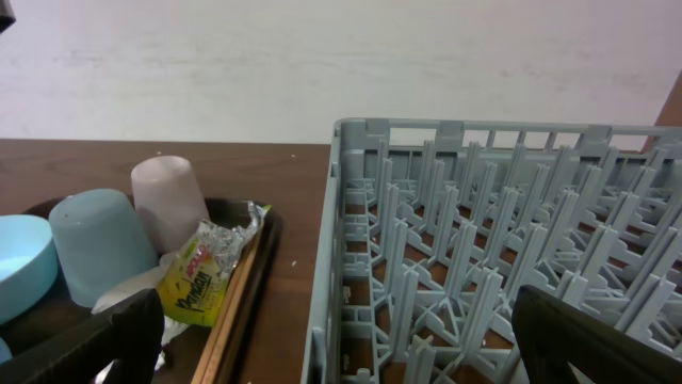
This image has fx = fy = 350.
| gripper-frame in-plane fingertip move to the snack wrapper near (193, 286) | left 4.9 inches, down 5.0 inches |
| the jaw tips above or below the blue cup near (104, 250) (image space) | below |
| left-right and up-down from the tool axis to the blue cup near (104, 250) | left 7.6 inches, down 3.5 inches |
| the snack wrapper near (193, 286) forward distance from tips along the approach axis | 6.4 inches |
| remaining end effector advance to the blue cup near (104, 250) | 6.4 inches |
